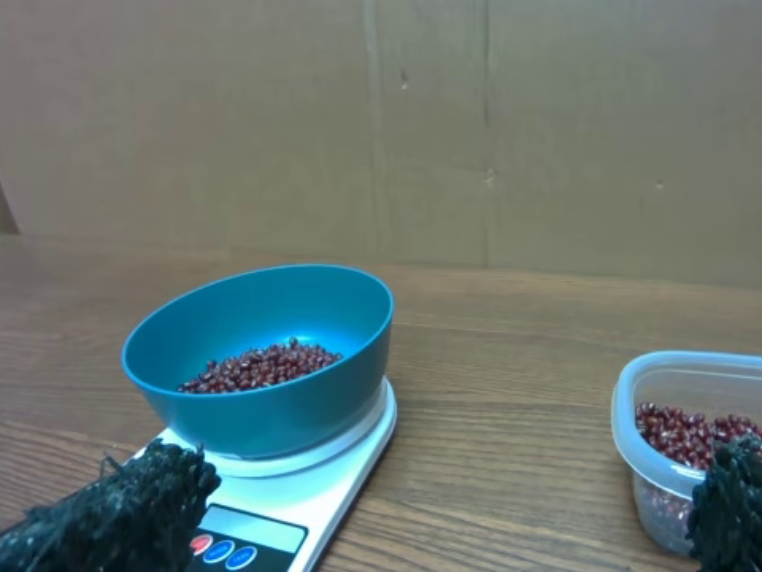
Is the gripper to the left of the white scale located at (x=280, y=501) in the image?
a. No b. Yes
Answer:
a. No
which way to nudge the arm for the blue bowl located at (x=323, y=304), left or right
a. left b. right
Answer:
a. left
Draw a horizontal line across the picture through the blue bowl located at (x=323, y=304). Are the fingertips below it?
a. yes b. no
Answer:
a. yes
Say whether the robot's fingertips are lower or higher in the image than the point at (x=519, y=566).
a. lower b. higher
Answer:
b. higher
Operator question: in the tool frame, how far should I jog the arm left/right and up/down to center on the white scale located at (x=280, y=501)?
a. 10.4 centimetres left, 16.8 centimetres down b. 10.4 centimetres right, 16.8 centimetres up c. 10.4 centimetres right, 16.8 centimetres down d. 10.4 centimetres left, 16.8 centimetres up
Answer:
a. 10.4 centimetres left, 16.8 centimetres down
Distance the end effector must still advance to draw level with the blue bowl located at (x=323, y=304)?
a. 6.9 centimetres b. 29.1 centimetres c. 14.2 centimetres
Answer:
b. 29.1 centimetres
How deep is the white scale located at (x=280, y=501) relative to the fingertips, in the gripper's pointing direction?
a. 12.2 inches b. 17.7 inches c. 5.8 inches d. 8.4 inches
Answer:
c. 5.8 inches
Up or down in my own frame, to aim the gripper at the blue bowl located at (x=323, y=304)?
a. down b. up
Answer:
a. down
